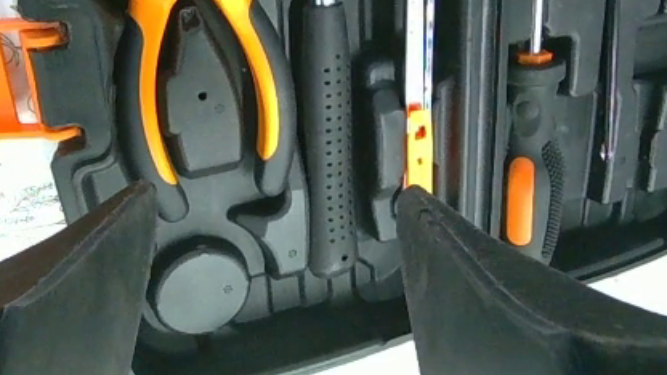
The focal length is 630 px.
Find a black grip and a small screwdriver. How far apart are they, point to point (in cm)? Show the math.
Black grip: at (326, 90), depth ≈ 21.4 cm
Small screwdriver: at (533, 170), depth ≈ 24.9 cm
Gap in the image plane ≈ 9.0 cm
Depth gap = 24.9 − 21.4 = 3.5 cm
Straight-line distance = √(gap in the image plane² + depth gap²) = √(9.0² + 3.5²) = 9.7 cm
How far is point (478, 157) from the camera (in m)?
0.235
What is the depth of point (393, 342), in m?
0.250
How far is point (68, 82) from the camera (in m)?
0.175
